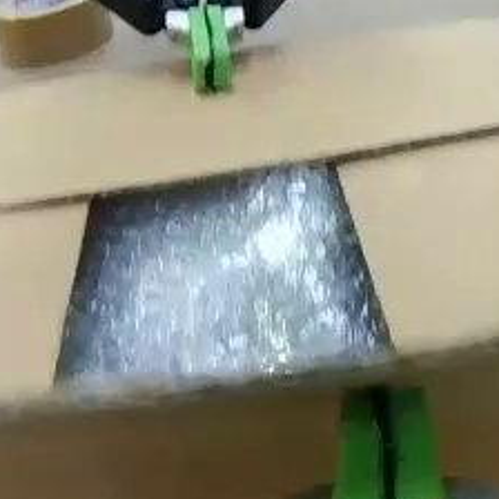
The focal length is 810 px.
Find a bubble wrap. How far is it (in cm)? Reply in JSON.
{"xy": [228, 270], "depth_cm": 27.9}
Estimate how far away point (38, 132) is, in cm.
36.9
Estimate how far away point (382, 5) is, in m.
0.74
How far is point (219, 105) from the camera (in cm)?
37.1
